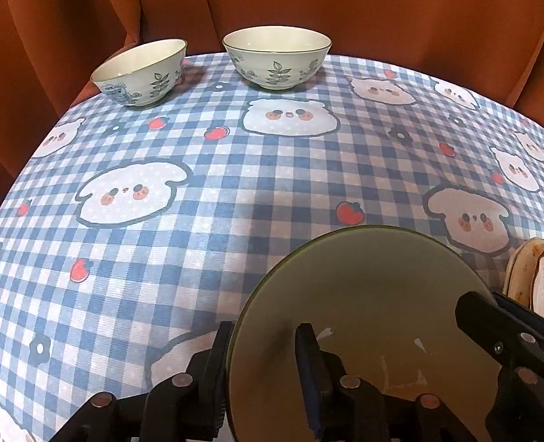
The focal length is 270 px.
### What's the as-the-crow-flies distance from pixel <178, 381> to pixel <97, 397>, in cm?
2.7

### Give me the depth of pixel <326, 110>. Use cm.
29.0

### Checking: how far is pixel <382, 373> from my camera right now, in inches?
4.4

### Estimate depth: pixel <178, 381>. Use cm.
6.7

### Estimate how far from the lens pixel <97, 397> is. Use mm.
54

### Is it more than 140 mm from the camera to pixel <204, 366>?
no

